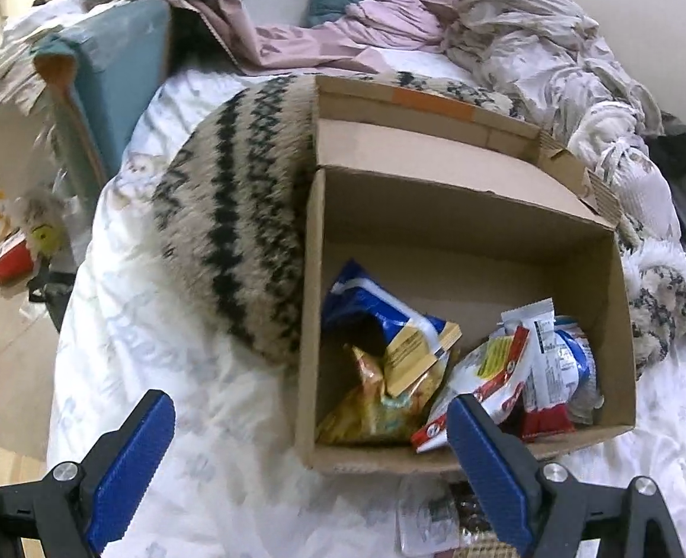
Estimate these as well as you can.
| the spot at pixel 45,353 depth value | 67 cm |
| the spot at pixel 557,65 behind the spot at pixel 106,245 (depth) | 37 cm |
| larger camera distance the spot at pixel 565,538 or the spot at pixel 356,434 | the spot at pixel 356,434 |
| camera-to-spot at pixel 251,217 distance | 29 cm |
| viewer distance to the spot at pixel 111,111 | 38 cm |
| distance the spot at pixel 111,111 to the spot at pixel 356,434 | 48 cm |
